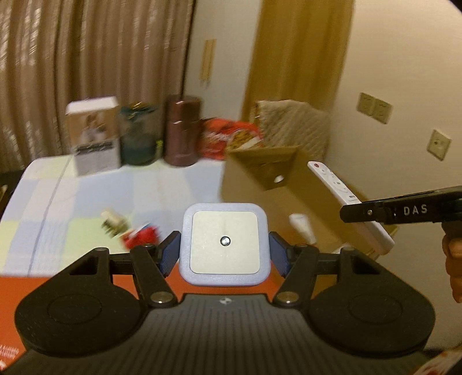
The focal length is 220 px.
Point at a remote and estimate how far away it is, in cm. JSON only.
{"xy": [372, 232], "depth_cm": 15.8}
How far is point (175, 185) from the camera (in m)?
0.538
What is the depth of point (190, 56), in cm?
118.6
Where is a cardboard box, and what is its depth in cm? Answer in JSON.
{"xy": [241, 173], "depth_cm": 40.6}
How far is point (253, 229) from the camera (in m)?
0.147
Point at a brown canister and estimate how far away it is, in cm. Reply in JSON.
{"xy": [183, 128], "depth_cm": 56.1}
